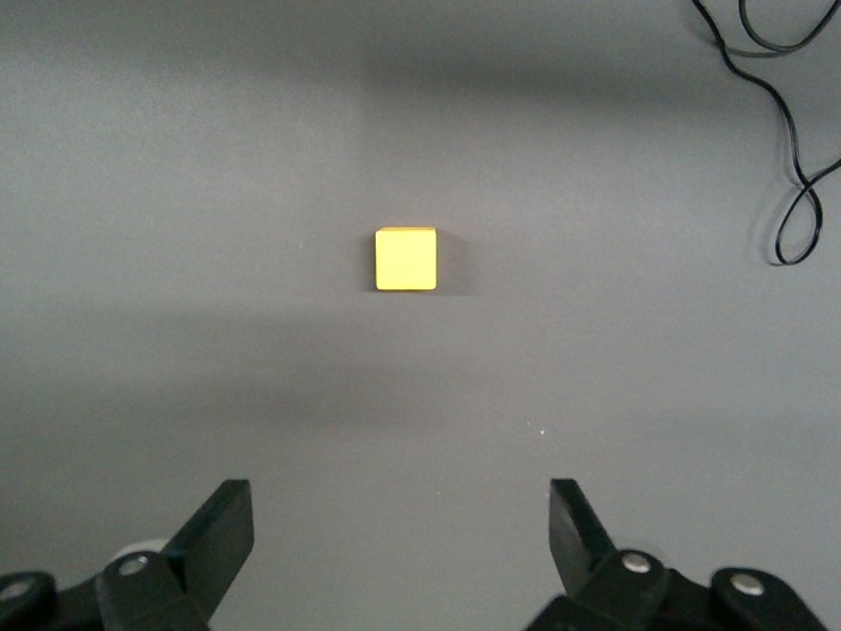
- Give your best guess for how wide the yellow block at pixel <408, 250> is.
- Roughly 49 mm.
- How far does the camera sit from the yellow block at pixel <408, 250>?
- Roughly 424 mm.
